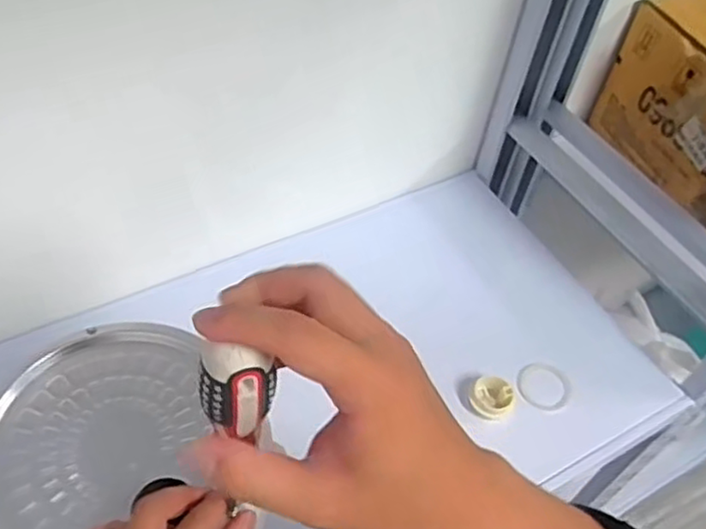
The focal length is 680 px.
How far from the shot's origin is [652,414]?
2.448 ft

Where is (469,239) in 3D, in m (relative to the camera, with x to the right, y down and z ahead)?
(0.144, -0.031, 0.844)

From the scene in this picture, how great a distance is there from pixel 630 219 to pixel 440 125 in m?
0.256

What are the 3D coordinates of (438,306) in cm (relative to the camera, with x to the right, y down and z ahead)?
(10.0, 5.0, 80.3)

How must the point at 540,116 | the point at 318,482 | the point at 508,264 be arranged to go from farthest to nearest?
the point at 540,116 → the point at 508,264 → the point at 318,482

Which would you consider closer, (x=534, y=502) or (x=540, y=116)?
(x=534, y=502)

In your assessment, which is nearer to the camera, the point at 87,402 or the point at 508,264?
the point at 87,402

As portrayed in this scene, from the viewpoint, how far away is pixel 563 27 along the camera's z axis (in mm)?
804

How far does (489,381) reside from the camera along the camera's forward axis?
0.729m

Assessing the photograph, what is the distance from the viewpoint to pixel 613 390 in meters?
0.760

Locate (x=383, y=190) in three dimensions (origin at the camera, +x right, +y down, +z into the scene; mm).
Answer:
(40, -97, 893)

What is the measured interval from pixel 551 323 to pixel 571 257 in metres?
0.983

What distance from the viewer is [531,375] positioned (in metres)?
0.762

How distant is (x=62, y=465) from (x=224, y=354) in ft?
0.768

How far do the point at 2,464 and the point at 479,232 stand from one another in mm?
595

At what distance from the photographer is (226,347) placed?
286 mm

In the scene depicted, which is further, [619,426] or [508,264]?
[508,264]

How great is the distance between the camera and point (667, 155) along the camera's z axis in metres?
0.919

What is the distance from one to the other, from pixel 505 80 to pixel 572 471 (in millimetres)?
465

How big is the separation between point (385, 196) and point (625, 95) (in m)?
0.387

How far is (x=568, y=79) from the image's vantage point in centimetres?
87.7

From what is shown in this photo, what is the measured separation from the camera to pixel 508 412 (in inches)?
28.16

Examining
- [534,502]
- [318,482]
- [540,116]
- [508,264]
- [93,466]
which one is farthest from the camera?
[540,116]
